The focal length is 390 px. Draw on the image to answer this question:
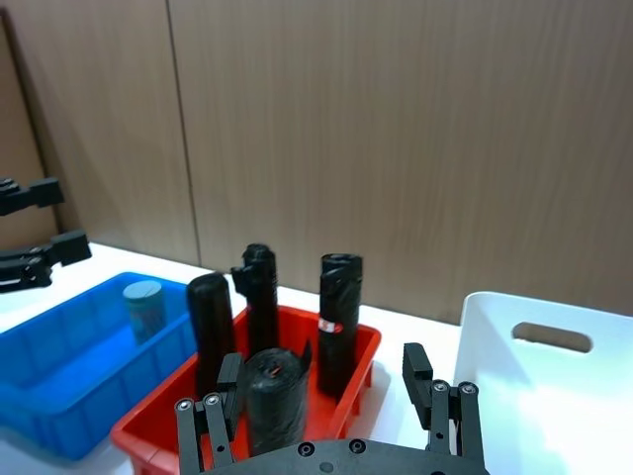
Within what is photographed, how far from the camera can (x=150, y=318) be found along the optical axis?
51.4 cm

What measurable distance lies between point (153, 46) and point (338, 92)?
0.332m

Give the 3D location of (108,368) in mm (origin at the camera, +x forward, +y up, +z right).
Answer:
(498, -169, -266)

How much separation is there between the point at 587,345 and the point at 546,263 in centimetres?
12.7

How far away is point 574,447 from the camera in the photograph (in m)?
0.388

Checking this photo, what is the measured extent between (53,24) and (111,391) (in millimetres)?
678

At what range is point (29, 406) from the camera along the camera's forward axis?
1.132 ft

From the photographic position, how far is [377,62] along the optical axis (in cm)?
50.6

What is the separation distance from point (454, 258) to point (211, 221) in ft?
1.397

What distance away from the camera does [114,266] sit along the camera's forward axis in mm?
774

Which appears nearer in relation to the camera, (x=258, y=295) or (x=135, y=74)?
(x=258, y=295)

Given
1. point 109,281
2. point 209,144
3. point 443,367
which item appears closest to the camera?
point 443,367

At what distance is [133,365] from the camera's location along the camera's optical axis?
0.411 meters

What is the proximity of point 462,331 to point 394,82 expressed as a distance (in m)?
0.320

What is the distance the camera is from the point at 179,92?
64.6 cm

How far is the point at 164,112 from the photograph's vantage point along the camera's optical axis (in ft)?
2.203

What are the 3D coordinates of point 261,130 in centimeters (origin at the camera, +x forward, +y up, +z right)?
(60.9, 16.9, -8.3)

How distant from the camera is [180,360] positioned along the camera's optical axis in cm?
48.6

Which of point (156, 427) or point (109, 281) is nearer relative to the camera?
point (156, 427)

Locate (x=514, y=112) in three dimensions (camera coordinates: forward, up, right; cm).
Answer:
(46.1, 15.0, 23.9)

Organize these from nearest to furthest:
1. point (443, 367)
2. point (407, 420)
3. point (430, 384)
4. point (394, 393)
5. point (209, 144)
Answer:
point (430, 384)
point (407, 420)
point (394, 393)
point (443, 367)
point (209, 144)

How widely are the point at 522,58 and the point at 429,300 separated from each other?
13.45 inches

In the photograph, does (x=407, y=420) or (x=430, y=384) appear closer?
(x=430, y=384)
